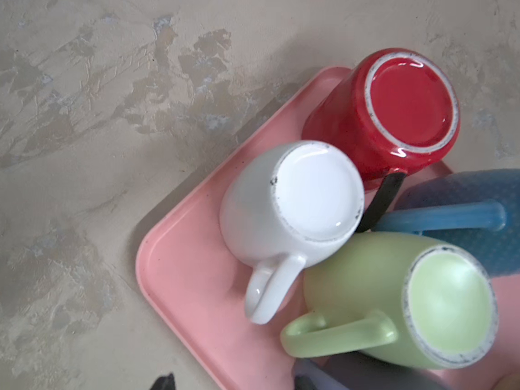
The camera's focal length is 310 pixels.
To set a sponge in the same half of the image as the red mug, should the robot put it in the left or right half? Right.
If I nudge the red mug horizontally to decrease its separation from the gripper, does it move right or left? Left.
